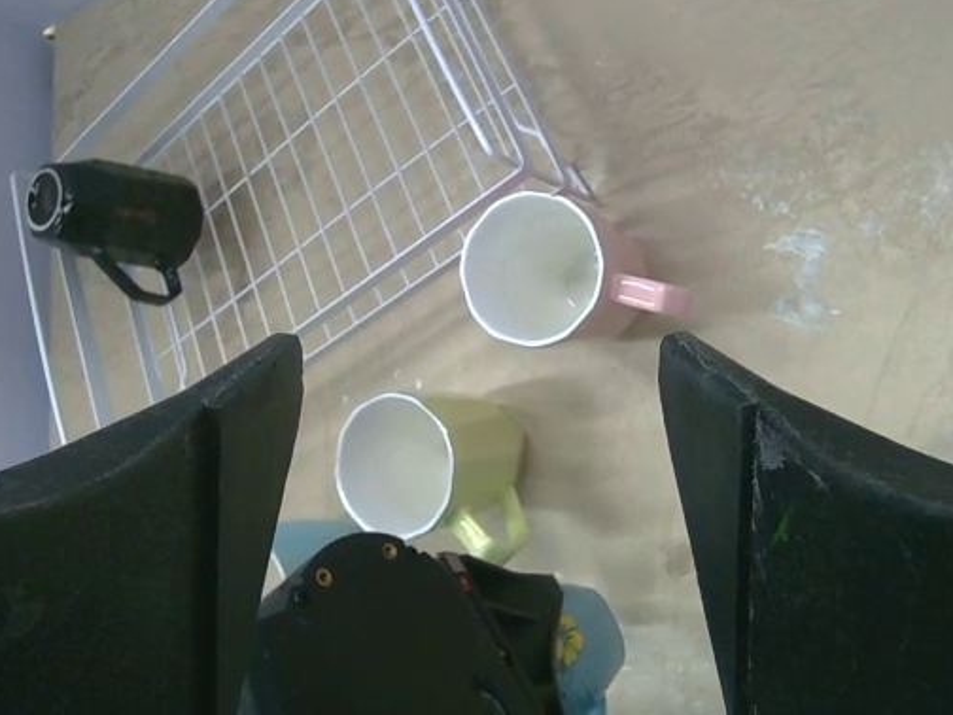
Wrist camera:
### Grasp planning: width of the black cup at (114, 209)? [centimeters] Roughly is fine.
About 8 centimeters across.

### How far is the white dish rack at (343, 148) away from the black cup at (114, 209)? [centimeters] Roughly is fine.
roughly 18 centimeters

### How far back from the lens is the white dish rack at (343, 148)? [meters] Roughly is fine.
The camera is 0.61 meters from the white dish rack at (343, 148).

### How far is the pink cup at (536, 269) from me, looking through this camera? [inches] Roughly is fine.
Around 18 inches.

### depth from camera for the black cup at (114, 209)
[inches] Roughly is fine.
Maybe 22 inches.

